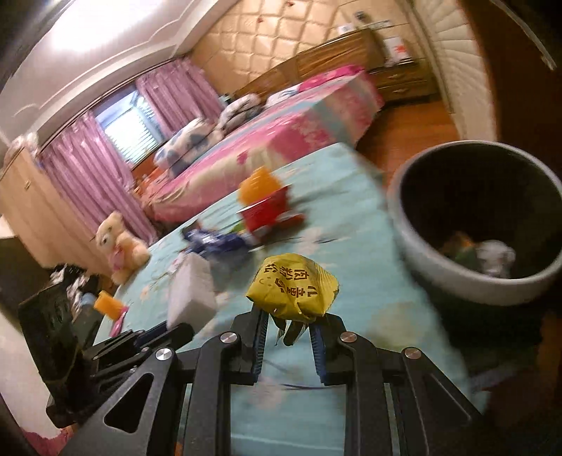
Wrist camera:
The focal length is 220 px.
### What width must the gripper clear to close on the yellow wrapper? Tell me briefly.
Looks like 3.6 cm.

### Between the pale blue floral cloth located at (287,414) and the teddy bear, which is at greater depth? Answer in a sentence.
It's the teddy bear.

